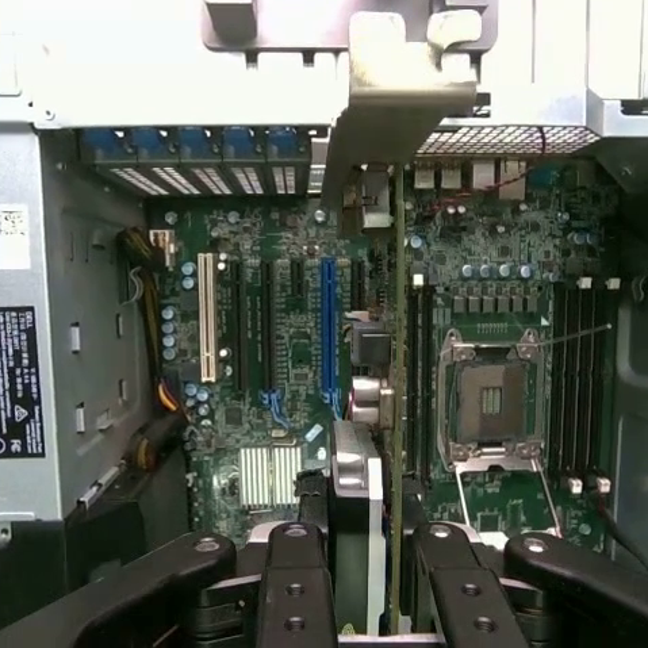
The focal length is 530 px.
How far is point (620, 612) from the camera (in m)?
0.084
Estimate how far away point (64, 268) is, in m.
0.234
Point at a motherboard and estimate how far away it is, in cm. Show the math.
Pixel: (273, 292)
Edges: (162, 347), (611, 357)
Apparent size = sqrt((611 - 162)**2 + (357 - 347)**2) = 449 px
Actual size ~ 31.7 cm
Depth = focal length * actual size / apparent size = 530 * 31.7 / 449 = 37.4 cm
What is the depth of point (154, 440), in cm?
30.3
